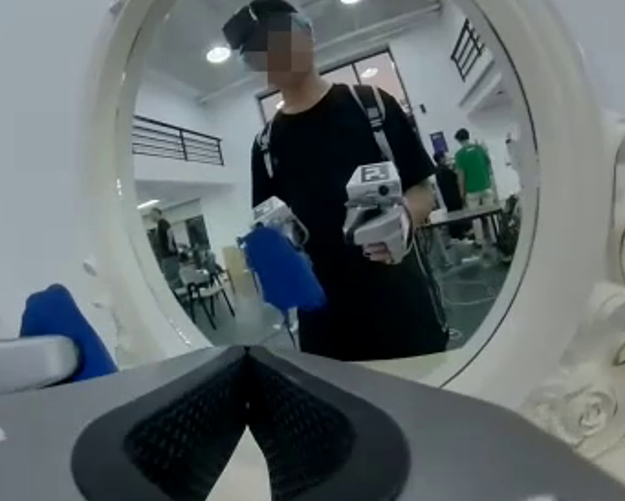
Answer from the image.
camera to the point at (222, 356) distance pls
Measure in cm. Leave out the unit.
9.8
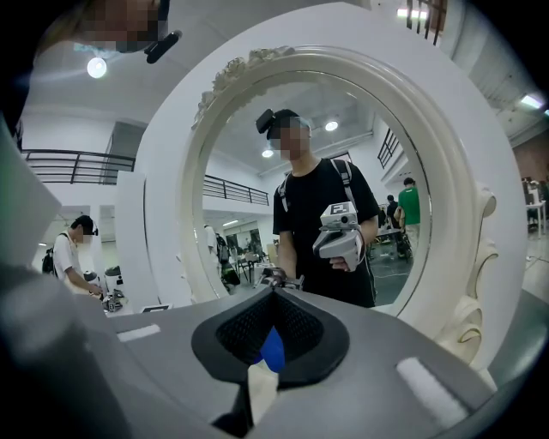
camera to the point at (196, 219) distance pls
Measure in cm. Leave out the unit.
34.7
